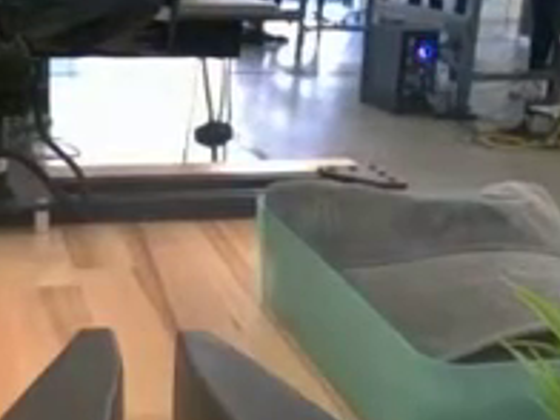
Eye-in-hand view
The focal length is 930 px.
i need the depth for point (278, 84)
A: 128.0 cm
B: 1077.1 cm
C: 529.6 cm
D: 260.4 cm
C
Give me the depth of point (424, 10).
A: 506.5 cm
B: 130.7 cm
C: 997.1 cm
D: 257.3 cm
A
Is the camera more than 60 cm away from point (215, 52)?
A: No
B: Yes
B
